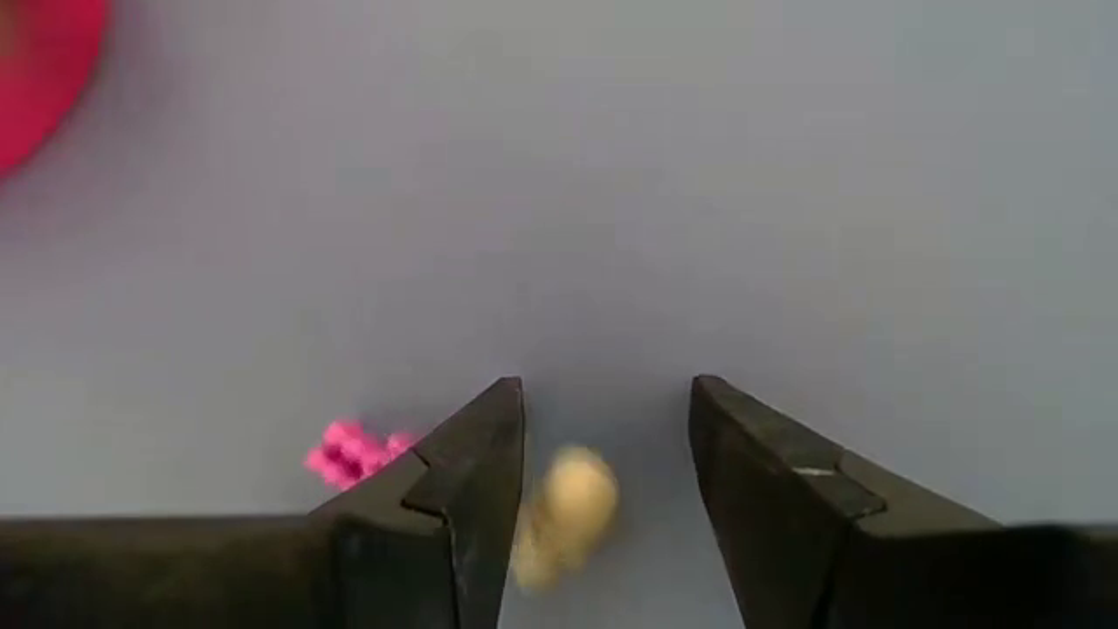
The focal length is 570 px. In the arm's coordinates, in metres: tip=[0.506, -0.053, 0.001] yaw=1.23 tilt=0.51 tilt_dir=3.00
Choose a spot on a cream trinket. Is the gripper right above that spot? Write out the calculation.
Cream trinket: at (568, 507)
Going straight down, the gripper lands at: (610, 408)
Gap right in the picture ≈ -0.007 m
Gap up in the picture ≈ -0.018 m
Picture right, in the arm's axes = (cos(yaw), sin(yaw)) = (cos(1.23), sin(1.23)) = (0.334, 0.942)
Picture up, in the arm's axes = (-sin(yaw), cos(yaw)) = (-0.942, 0.334)
Move = gap right * picture right + gap up * picture up = -0.007 * (0.334, 0.942) + (-0.018) * (-0.942, 0.334) = (0.015, -0.013) m
New position = tip + move = (0.506, -0.053) + (0.015, -0.013) = (0.521, -0.066) m
Length of the move = sqrt(0.015^2 + (-0.013)^2) = 0.01985 m
Lined up (within 0.02 m)? 0.01985 < 0.02, so yes
